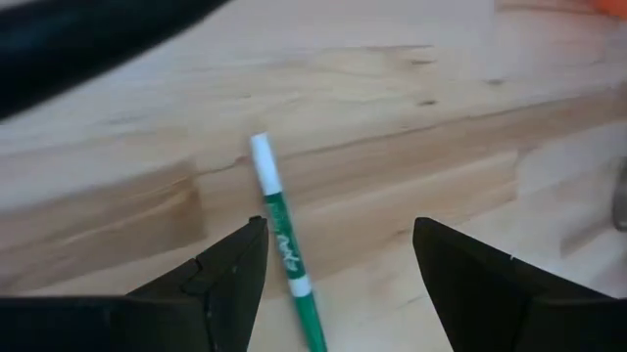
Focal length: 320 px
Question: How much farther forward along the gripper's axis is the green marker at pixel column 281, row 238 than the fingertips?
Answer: Roughly 0.050 m.

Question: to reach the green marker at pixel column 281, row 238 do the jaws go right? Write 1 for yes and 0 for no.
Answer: 0

